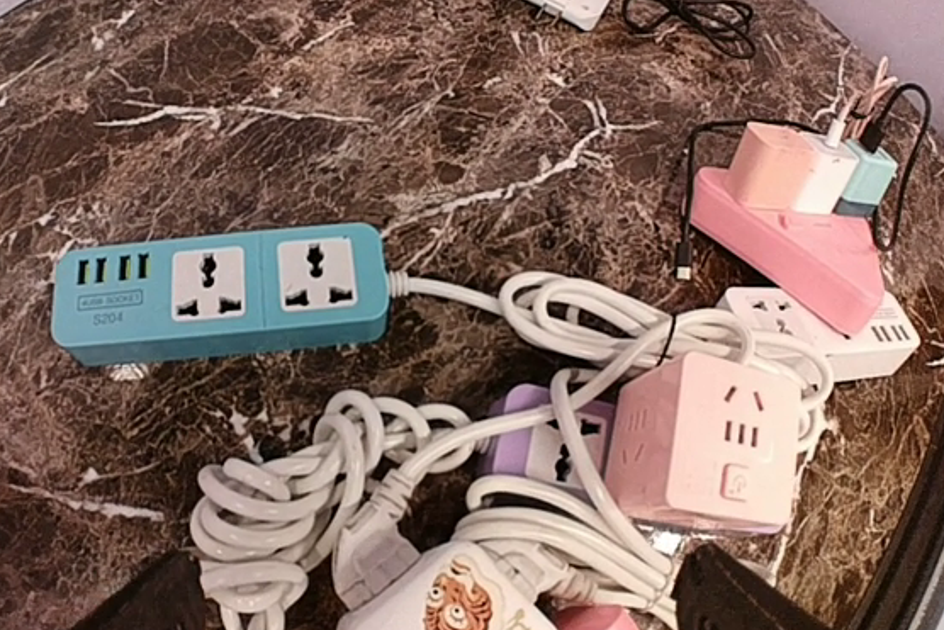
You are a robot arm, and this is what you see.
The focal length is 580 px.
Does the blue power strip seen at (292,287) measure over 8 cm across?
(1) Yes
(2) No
(2)
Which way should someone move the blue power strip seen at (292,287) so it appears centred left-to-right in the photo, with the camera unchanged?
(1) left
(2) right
(2)
